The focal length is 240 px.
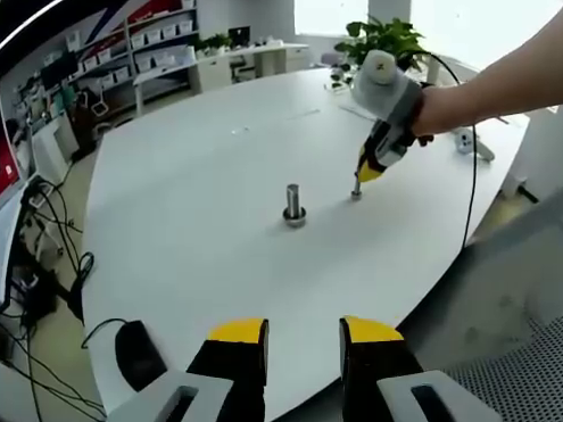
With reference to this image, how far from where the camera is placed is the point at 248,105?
828 millimetres

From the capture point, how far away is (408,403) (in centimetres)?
4.3

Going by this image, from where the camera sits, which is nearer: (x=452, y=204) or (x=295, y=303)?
(x=295, y=303)

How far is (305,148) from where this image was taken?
0.554 meters

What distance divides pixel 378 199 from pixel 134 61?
5865mm

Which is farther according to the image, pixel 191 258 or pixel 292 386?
pixel 191 258

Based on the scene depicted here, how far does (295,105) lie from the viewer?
790 millimetres

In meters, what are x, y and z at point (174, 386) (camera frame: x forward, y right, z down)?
(0.054, -0.034, 0.053)

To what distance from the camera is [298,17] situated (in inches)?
134.49

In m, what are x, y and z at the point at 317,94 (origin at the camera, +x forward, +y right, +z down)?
(0.874, 0.139, -0.463)

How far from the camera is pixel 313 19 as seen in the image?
320.1cm

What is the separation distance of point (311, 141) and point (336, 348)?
0.472 meters

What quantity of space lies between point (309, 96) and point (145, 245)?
30.94 inches

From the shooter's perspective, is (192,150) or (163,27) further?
(163,27)

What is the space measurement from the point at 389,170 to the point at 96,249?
633mm

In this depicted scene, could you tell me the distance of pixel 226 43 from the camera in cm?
284.7

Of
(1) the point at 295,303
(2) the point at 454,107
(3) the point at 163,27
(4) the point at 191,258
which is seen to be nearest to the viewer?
(2) the point at 454,107

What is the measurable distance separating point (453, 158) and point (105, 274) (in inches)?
32.28

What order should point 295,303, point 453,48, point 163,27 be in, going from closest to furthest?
1. point 295,303
2. point 453,48
3. point 163,27

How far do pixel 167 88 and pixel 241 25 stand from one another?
86.63 inches

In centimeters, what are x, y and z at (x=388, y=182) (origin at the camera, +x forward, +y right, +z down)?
(44.3, 21.2, -5.7)

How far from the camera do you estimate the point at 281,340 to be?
253 millimetres

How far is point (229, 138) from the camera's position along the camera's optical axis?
0.628 m
